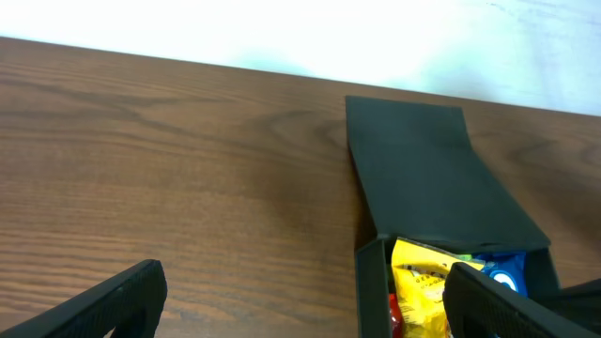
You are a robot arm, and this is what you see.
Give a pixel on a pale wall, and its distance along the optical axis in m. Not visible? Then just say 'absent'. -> column 283, row 34, 0.449 meters
